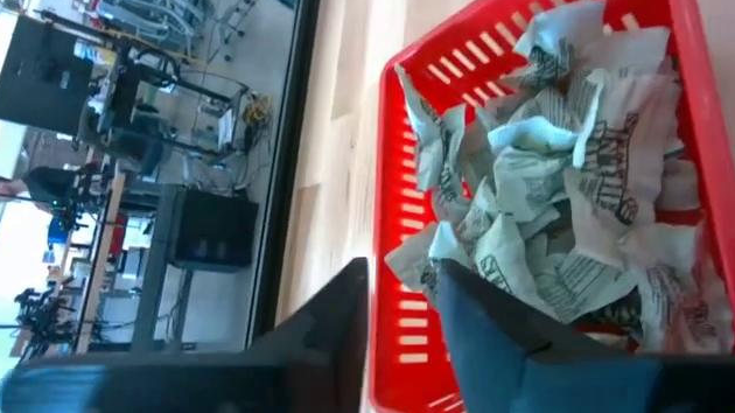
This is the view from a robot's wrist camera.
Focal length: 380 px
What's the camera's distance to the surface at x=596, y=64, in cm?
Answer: About 12.8 cm.
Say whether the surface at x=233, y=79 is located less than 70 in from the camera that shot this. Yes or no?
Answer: No.
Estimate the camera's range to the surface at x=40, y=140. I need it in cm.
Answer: About 299.9 cm.
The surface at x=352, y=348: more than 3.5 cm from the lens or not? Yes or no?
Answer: Yes.
